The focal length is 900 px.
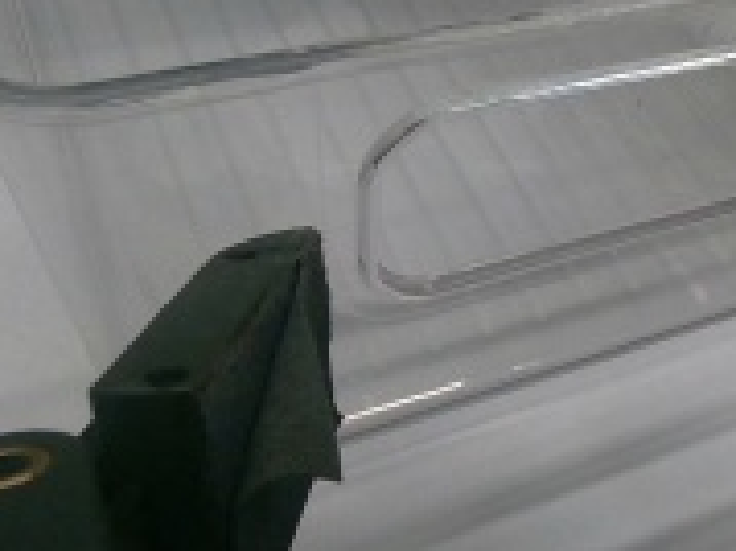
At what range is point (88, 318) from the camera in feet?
0.353

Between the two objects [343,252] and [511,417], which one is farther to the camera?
[511,417]

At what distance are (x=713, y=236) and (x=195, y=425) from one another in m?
0.133

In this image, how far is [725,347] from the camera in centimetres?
16.4

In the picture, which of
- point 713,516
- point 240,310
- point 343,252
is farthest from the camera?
point 713,516

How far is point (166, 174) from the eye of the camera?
0.308 feet

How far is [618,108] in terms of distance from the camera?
20.2 centimetres

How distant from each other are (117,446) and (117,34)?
15.6 cm

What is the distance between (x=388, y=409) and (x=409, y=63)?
0.252 feet

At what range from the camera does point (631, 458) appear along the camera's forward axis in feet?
0.491

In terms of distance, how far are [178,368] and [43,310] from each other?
3.90 inches

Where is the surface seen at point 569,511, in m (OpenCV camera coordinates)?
(0.034, 0.040, 0.144)

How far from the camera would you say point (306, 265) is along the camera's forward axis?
9.7cm

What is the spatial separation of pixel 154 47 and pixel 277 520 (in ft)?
0.482

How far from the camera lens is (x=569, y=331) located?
16.4 cm

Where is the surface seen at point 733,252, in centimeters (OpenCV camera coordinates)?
(7.5, -0.5, 17.4)

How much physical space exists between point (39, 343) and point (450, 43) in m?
0.102

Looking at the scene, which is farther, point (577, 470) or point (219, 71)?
point (577, 470)

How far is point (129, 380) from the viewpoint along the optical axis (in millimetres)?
76

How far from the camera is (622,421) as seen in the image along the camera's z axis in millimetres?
154

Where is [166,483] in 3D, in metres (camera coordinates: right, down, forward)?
(-0.016, 0.017, 0.076)

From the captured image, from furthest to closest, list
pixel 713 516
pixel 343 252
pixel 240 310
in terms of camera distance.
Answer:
pixel 713 516 → pixel 343 252 → pixel 240 310

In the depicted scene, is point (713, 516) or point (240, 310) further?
point (713, 516)
